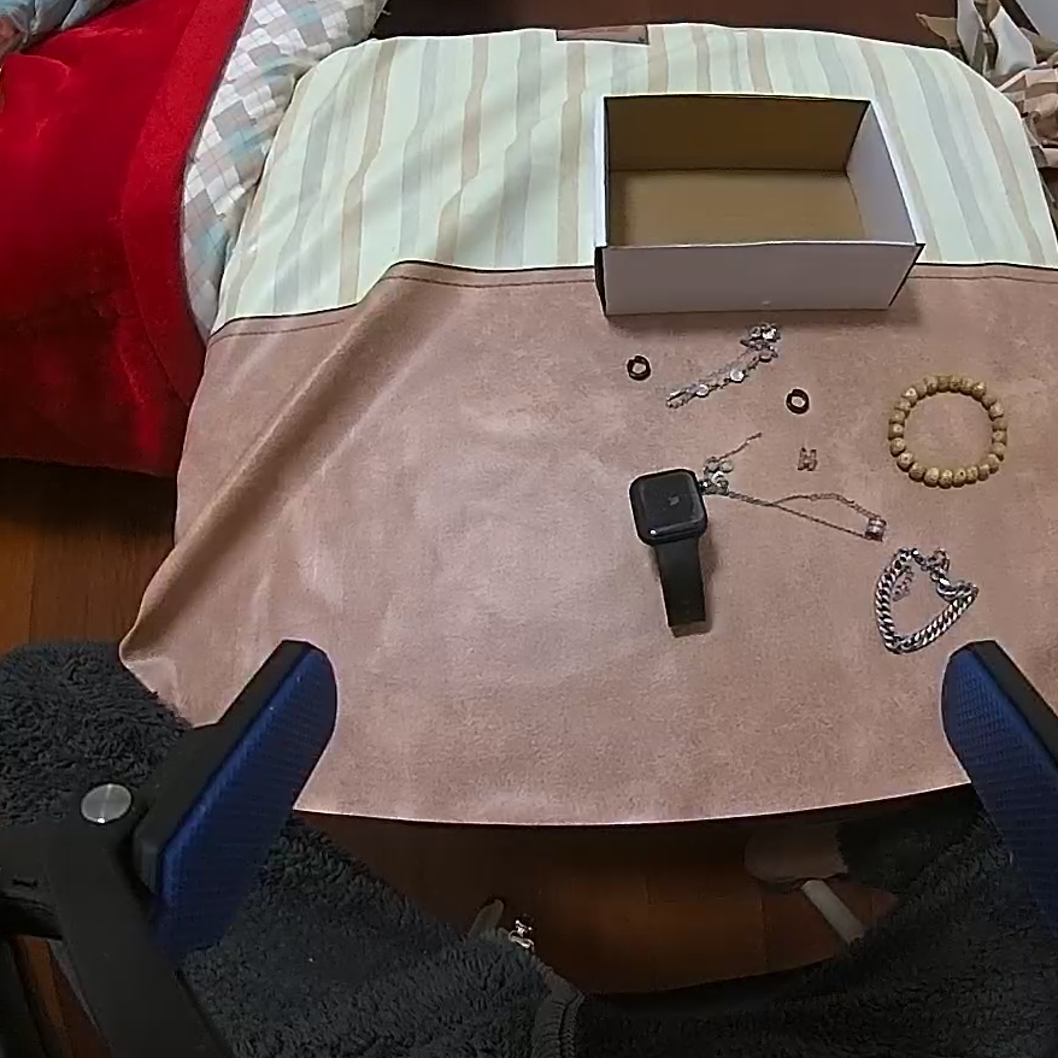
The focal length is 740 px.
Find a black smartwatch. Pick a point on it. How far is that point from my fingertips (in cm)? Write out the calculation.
Where the fingertips would meet: at (633, 622), depth ≈ 13.1 cm
Black smartwatch: at (665, 501), depth ≈ 34.9 cm
Forward = object depth − fingertip depth = 34.9 − 13.1 = 21.8 cm
Right of the fingertips ≈ 1.5 cm
Down from the fingertips ≈ -0.1 cm
Total distance = √(forward² + right² + down²) = √(21.8² + 1.5² + (-0.1)²) = 21.9 cm
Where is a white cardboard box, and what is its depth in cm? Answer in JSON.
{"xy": [726, 201], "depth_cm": 47.2}
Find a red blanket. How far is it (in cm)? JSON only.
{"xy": [29, 212], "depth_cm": 42.2}
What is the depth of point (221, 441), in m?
0.407
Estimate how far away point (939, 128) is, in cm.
50.3
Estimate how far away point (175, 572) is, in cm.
35.4
